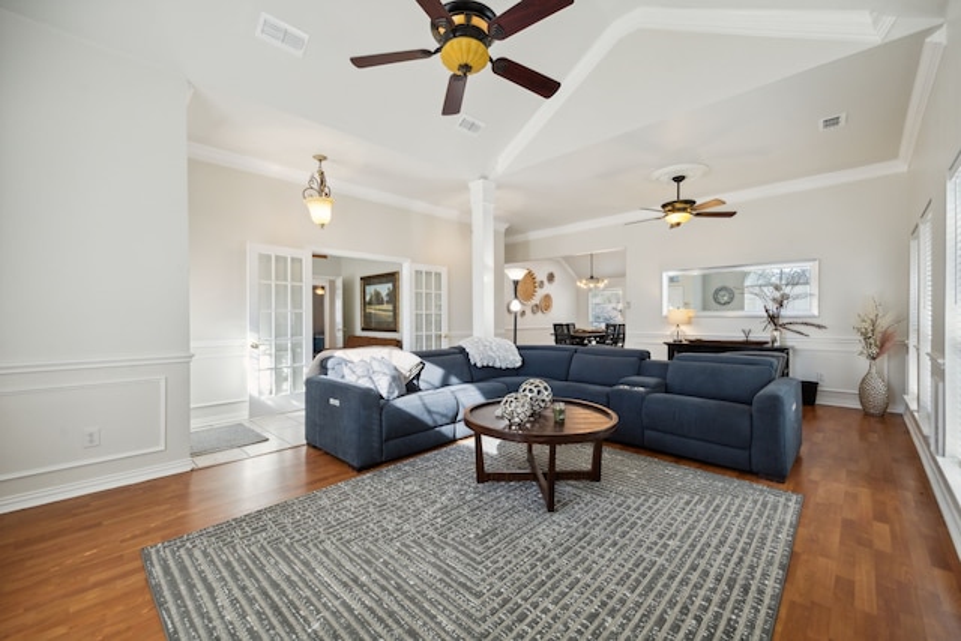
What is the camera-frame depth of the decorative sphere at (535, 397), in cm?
295.7
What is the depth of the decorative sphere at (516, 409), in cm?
273.0
